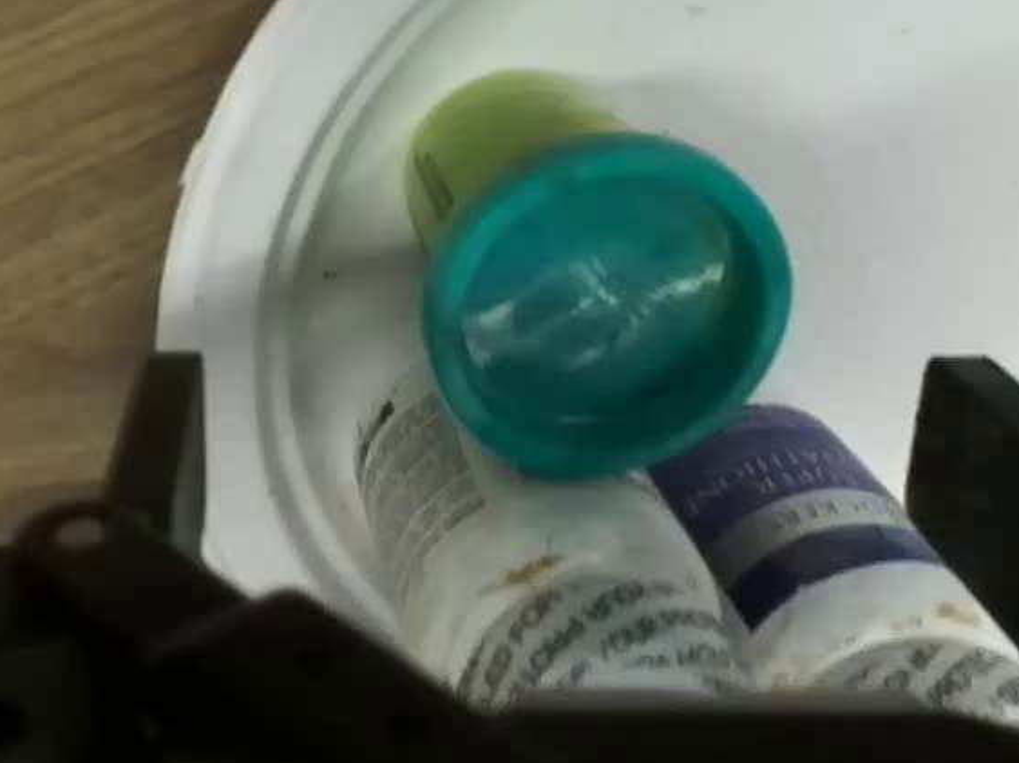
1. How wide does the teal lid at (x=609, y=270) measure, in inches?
1.9 inches
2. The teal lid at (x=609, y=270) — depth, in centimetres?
17.9 centimetres
